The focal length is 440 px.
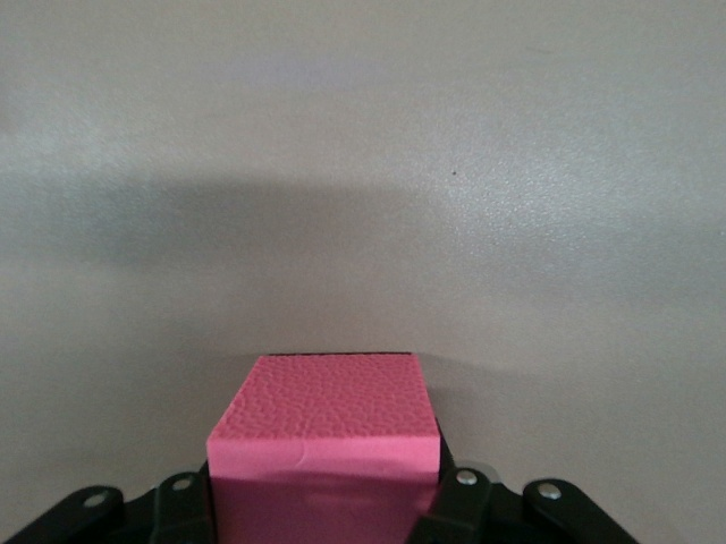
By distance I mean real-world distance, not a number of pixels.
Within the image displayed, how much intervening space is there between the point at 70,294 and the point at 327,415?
4.52 inches

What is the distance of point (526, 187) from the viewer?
0.159 meters

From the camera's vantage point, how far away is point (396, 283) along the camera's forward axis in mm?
165

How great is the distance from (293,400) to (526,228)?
10.2 centimetres

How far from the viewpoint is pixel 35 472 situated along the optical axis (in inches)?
6.97

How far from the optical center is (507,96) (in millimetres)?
154

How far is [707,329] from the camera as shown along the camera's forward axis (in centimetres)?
16.7

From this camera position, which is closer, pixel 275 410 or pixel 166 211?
pixel 275 410

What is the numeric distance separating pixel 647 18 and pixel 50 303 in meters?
0.240

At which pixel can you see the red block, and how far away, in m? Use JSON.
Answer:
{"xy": [323, 448], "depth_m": 0.112}

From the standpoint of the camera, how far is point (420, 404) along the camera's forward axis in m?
0.129

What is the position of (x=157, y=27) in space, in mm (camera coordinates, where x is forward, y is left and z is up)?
(151, 72, 86)

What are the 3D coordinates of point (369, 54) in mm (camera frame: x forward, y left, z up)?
(152, -1, 76)

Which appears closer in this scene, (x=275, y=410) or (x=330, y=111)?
(x=275, y=410)

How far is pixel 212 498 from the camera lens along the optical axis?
4.55 inches

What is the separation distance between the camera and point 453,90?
0.505 ft

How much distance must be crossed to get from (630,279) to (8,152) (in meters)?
0.234

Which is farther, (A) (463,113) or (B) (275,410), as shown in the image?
(A) (463,113)
